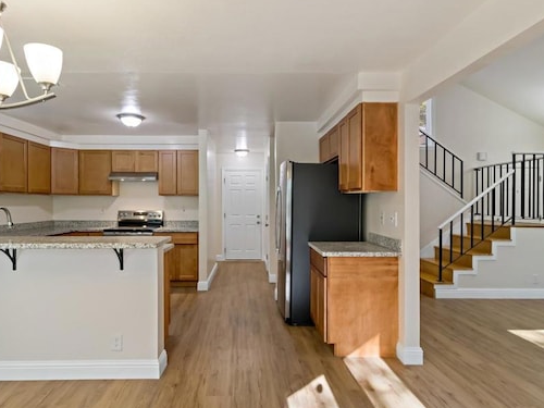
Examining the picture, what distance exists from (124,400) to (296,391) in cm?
118

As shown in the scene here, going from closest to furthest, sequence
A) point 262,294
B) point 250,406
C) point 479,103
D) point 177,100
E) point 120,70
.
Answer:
1. point 250,406
2. point 120,70
3. point 177,100
4. point 262,294
5. point 479,103

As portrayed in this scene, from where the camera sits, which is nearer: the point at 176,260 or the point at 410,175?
the point at 410,175

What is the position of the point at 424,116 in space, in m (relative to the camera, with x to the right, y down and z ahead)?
(2.99, -1.72, 7.12)

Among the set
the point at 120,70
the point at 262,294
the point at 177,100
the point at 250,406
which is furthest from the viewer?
the point at 262,294

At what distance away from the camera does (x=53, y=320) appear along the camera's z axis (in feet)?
8.33

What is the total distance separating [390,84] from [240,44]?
1390 mm

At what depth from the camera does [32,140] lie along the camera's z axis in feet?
15.5

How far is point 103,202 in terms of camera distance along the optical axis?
5.74 metres

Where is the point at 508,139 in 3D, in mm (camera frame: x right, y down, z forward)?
(4522, -1236, 7075)

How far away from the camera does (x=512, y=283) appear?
5.17 m

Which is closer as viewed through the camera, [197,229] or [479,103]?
[197,229]

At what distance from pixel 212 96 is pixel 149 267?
6.14ft

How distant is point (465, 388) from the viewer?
2.62 m

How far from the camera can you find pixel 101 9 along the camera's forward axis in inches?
75.4

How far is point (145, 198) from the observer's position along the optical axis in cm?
581

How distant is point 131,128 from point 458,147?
5962 mm

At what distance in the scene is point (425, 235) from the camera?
6.32 metres

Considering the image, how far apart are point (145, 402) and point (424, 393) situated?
1.93 meters

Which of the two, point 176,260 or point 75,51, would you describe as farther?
point 176,260

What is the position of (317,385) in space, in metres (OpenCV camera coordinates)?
(0.32, 1.33, 2.60)

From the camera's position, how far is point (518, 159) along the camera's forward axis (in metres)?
7.23

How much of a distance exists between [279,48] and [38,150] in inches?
165
